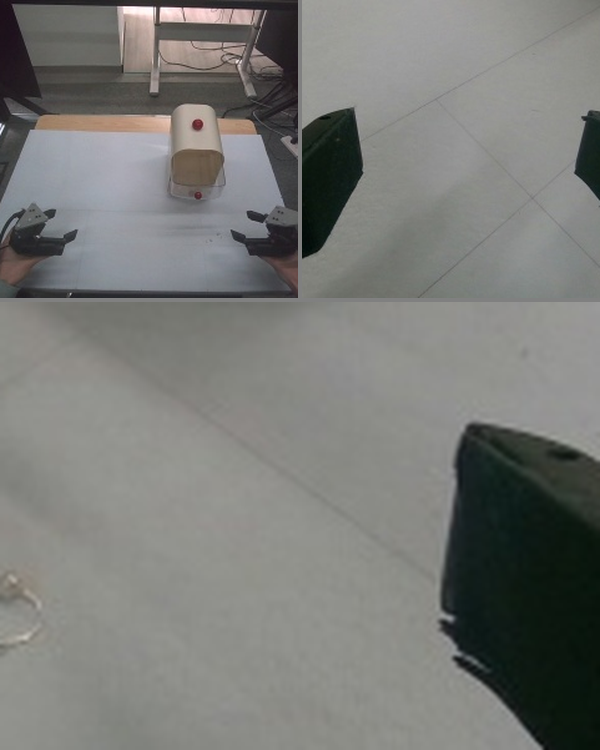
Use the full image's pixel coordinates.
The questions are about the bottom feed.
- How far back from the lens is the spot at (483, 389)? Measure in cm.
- ~22.4 centimeters
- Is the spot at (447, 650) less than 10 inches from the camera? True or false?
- true
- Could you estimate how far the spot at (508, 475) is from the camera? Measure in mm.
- ~95 millimeters
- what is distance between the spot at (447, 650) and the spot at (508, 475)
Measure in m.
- ~0.094 meters
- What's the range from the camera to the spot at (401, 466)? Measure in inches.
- ~8.1 inches
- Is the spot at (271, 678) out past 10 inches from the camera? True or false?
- false
